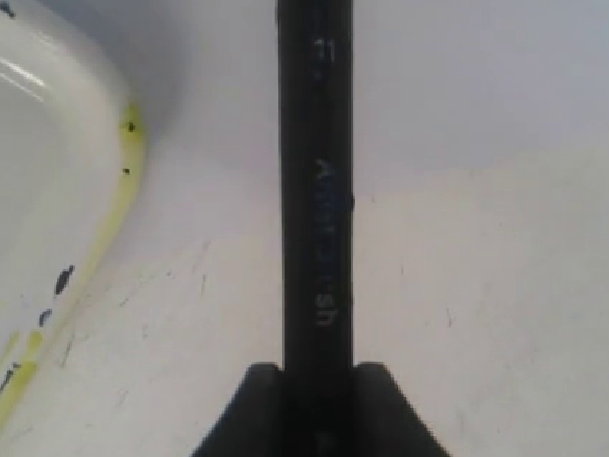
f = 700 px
Q: So how far away from us is the spot at (394, 58) in this picture? No need to be exact.
A: Around 19 centimeters.
Q: Can you measure the spot at (394, 58) to the spot at (442, 271)? No need to be exact.
A: Around 6 centimeters.
Q: distance camera the spot at (596, 414)
No need to be exact.
A: Around 23 centimeters.
Q: So how far away from us is the spot at (176, 310) in this picture? No need to be exact.
A: Around 19 centimeters.
